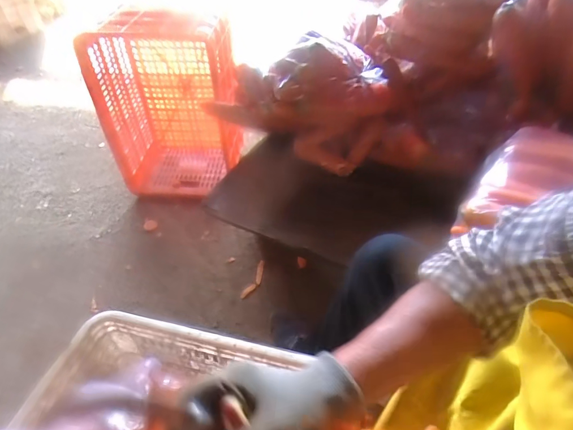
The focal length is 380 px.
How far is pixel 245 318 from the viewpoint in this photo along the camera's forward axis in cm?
92.0

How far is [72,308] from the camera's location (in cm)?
92.4

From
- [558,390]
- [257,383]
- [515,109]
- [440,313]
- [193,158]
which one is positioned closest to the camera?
[558,390]

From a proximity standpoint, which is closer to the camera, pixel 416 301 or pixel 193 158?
pixel 416 301

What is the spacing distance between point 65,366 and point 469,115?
95.9 centimetres

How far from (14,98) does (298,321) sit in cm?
155.8

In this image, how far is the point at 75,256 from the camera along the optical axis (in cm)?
101.8

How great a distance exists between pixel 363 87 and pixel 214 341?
63.9cm

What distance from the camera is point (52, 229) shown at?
1069mm

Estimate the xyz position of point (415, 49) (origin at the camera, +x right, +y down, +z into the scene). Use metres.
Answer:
(0.294, -0.377, 0.879)

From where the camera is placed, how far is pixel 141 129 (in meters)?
1.235

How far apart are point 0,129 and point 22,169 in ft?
0.817

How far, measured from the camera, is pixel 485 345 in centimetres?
32.6

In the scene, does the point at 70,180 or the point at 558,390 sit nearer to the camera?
the point at 558,390

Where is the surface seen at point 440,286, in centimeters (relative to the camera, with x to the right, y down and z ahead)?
(13.6, 6.3, 33.9)

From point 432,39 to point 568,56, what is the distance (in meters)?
0.256

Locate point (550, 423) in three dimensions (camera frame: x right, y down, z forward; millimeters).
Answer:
(138, 109, 200)

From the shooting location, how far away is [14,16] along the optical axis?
1.749 meters

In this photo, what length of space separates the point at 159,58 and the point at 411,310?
105.1 cm

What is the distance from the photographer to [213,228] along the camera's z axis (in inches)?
43.01

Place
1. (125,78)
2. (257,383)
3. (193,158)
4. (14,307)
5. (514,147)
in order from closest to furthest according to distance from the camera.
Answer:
(257,383)
(514,147)
(14,307)
(125,78)
(193,158)

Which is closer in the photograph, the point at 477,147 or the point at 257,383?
the point at 257,383

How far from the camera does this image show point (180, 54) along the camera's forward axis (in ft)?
3.553
